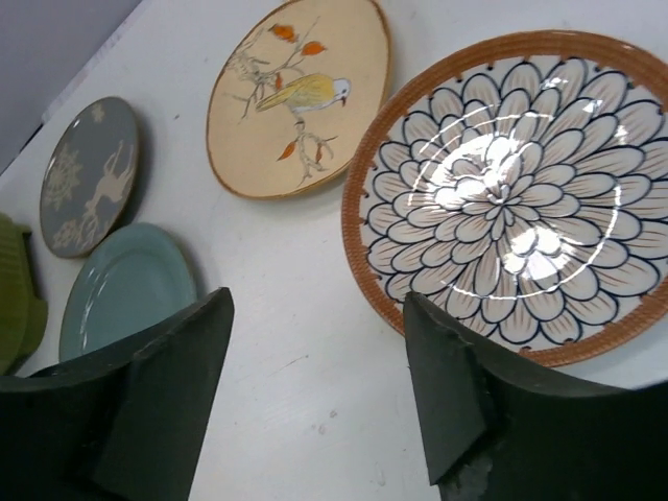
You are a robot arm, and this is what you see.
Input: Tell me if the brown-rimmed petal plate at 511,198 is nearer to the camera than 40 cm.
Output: Yes.
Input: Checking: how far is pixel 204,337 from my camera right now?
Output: Seen from the camera, pixel 204,337 lies at a depth of 12.2 cm.
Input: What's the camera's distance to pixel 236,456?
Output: The z-distance from the camera to pixel 236,456 is 33.6 cm.
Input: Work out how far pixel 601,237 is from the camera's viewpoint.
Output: Pixel 601,237 sits 22.7 cm from the camera.
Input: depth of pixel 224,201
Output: The depth at pixel 224,201 is 40.5 cm.
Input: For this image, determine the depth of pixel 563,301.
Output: Pixel 563,301 has a depth from the camera of 22.8 cm.
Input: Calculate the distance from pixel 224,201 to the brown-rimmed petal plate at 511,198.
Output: The distance of pixel 224,201 from the brown-rimmed petal plate at 511,198 is about 26.6 cm.
